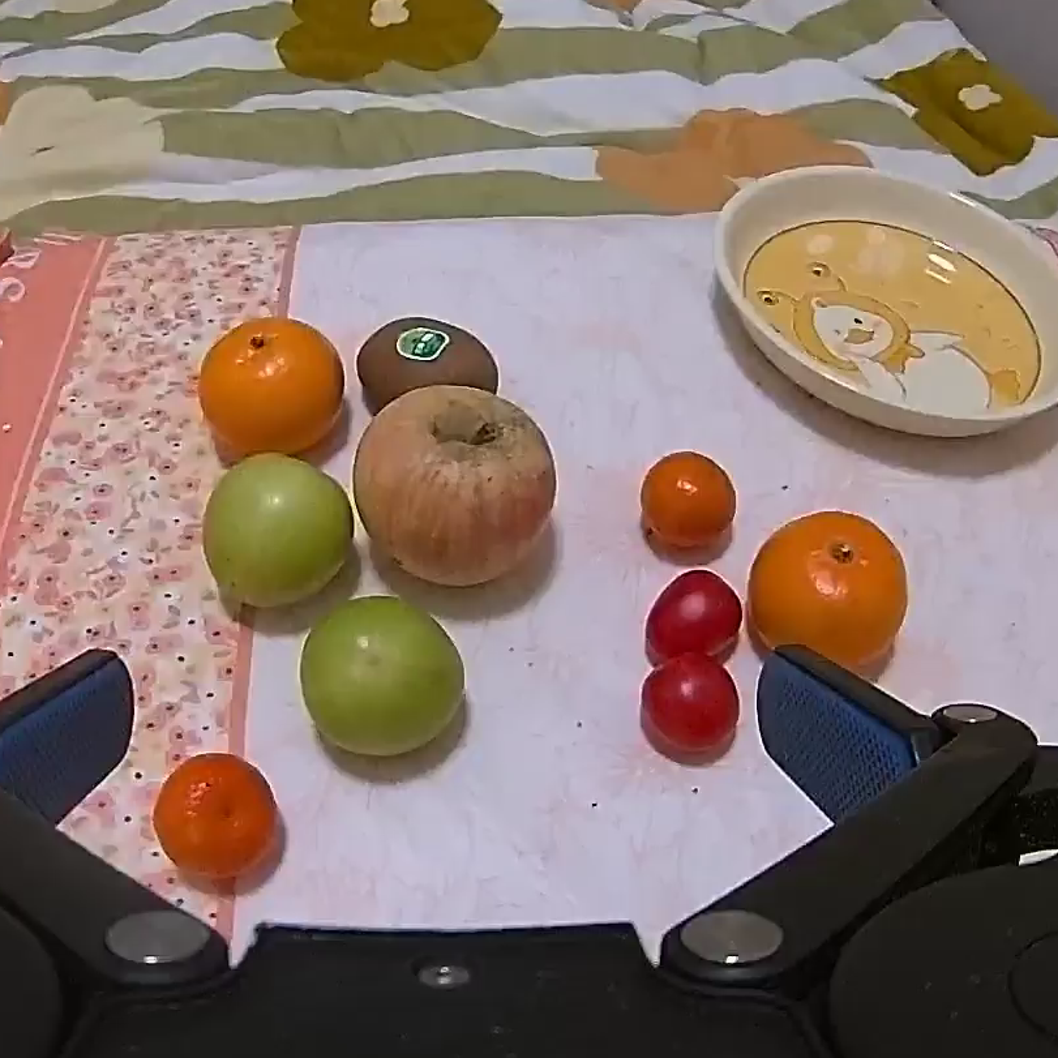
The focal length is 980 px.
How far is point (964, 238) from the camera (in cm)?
48.5
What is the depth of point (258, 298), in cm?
48.9
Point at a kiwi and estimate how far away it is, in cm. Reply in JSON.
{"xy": [414, 351], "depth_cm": 40.1}
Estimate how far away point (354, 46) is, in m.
1.033
